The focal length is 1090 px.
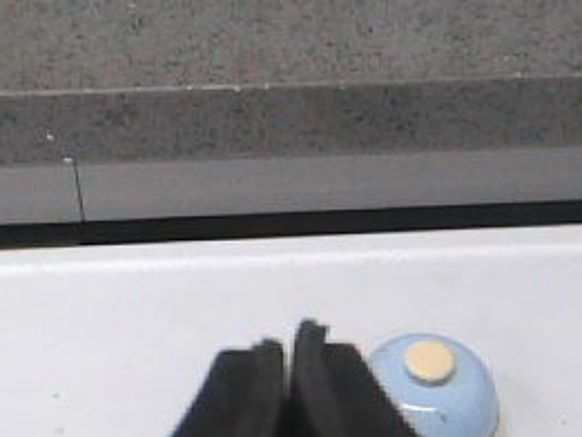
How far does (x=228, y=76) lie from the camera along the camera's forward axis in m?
0.496

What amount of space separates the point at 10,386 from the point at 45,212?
0.332 ft

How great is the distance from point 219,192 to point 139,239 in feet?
0.168

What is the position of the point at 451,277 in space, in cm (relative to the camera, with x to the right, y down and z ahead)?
(7.8, 2.9, 53.4)

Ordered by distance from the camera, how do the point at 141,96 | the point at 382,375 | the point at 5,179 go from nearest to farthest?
the point at 382,375 < the point at 141,96 < the point at 5,179

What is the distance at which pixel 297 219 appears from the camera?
56.2cm

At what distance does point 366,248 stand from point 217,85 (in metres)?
0.119

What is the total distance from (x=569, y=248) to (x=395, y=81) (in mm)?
131

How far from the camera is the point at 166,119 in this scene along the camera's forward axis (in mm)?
499

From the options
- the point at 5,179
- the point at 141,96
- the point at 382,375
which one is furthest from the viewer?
the point at 5,179

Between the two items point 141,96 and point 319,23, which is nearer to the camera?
point 141,96

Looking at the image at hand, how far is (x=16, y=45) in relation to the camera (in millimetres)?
517

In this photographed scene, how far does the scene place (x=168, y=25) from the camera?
0.532m

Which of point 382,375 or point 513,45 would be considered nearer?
point 382,375

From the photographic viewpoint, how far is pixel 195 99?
0.493 meters

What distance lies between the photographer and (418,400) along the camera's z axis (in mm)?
432

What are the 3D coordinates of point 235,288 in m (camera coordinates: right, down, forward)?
(-0.027, 0.034, 0.528)

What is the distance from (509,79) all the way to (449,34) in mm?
45

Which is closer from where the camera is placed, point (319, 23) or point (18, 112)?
point (18, 112)

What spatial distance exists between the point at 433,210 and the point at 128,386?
0.600ft

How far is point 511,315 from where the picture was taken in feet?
1.685

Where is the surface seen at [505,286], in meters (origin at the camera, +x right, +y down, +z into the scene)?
(0.103, 0.032, 0.528)

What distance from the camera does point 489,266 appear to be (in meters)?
0.539
